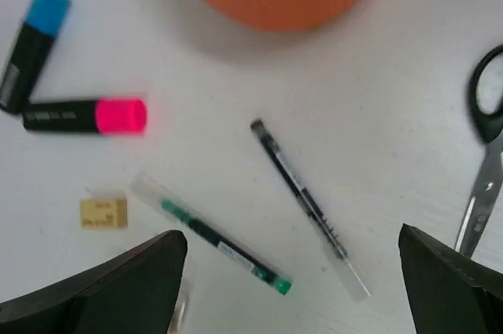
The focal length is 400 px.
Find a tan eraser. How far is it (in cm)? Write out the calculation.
Location: (99, 213)
Edge pixels: (80, 213), (126, 213)
Size in the image = 126 - 80 = 46 px
True size: about 3.5 cm
Distance from the camera = focal length * true size / size in the image = 400 * 3.5 / 46 = 30.4 cm
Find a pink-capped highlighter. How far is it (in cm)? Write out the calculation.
Location: (104, 115)
Edge pixels: (84, 100), (84, 132)
Size in the image = 132 - 100 = 32 px
True size: about 2.4 cm
Distance from the camera = focal length * true size / size in the image = 400 * 2.4 / 32 = 30.0 cm
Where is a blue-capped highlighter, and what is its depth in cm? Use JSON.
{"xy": [50, 5], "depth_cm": 29.8}
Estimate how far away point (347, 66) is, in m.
0.266
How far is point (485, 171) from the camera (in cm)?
24.8
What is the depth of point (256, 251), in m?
0.282
